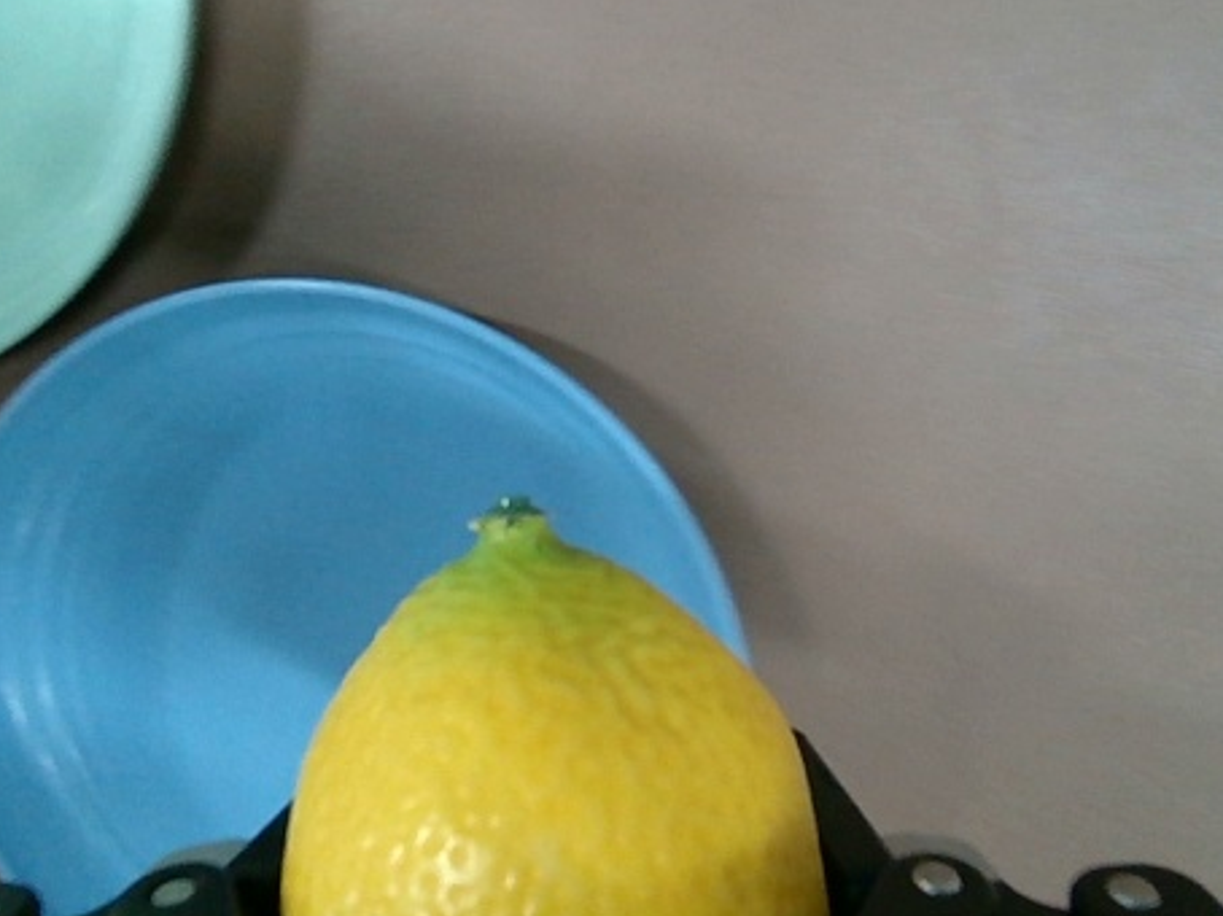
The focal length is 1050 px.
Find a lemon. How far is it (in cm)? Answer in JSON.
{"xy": [553, 820], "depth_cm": 9.6}
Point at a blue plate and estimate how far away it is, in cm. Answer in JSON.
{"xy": [189, 524], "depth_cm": 25.1}
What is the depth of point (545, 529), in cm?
13.4
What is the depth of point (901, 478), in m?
0.239
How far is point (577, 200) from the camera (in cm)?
23.7
